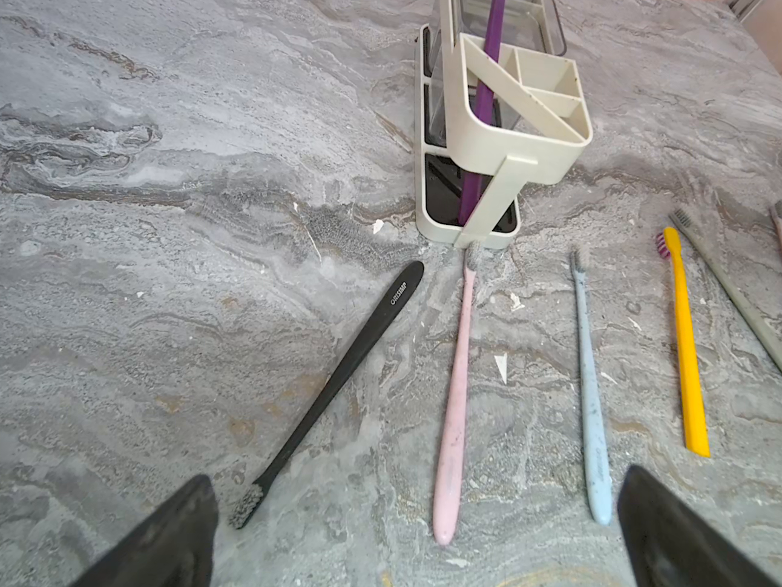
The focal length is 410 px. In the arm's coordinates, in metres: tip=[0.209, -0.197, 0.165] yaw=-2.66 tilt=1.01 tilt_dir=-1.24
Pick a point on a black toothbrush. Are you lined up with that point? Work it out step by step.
Black toothbrush: pixel (401, 288)
Spot straight below the gripper: (351, 498)
Gap right in the image: about 0.024 m
Gap up in the image: about 0.119 m
Image right, in the arm's axes = (cos(yaw), sin(yaw)) = (cos(-2.66), sin(-2.66)) = (-0.886, -0.463)
Image up, in the arm's axes = (-sin(yaw), cos(yaw)) = (0.463, -0.886)
Move = gap right * image right + gap up * image up = 0.024 * (-0.886, -0.463) + 0.119 * (0.463, -0.886) = (0.034, -0.117) m
New position = tip + move = (0.209, -0.197) + (0.034, -0.117) = (0.243, -0.314) m
Distance to move = sqrt(0.034^2 + (-0.117)^2) = 0.122 m
Lined up (within 0.02 m)? 0.122 >= 0.02, so no
